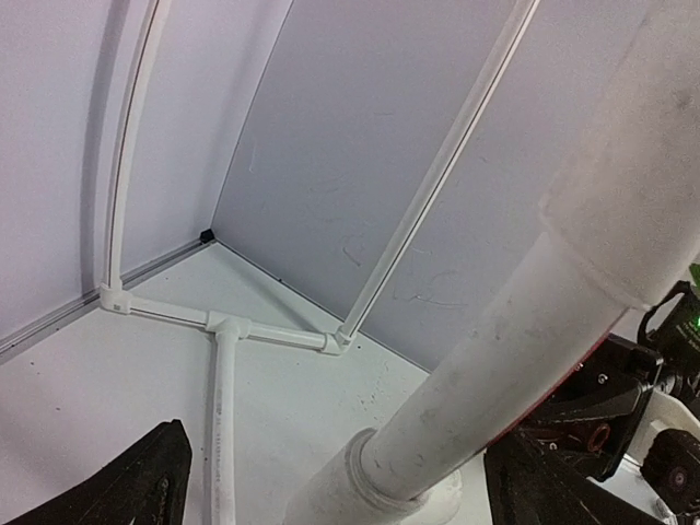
Next: the point at x=150, y=170 or the upright pipe at x=514, y=329, which is closer to the camera?
The upright pipe at x=514, y=329
Depth reading at the point at x=65, y=88? I need it in millimetres. No need to be exact.
301 mm
Which is the closer of the two, the point at x=483, y=340 or the point at x=248, y=294?
The point at x=483, y=340
Which is closer to where the photo was taken from, the point at x=570, y=509 or the point at x=347, y=506?
The point at x=570, y=509
In three-dimensional space, how far apart are the point at x=483, y=340 and the upright pipe at x=514, y=329? I need it in millimetres. No need to be exact.
8 mm
need distance the point at x=65, y=88 to the point at x=404, y=125
I need it in millimetres. No need to be exact.
496 mm
